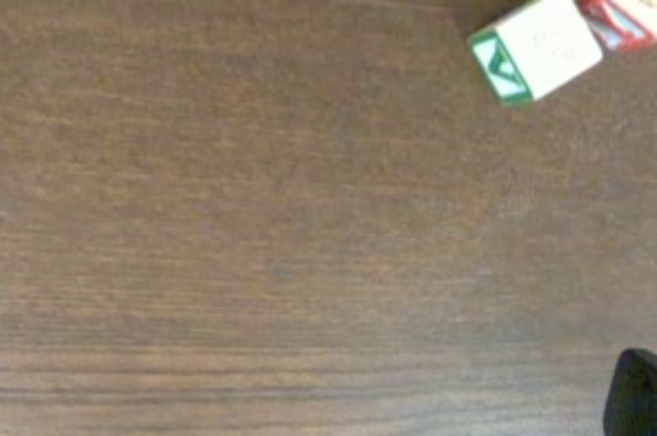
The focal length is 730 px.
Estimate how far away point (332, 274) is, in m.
0.279
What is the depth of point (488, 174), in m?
0.285
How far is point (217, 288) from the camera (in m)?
0.275
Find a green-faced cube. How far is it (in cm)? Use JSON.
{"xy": [535, 47], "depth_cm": 25.7}
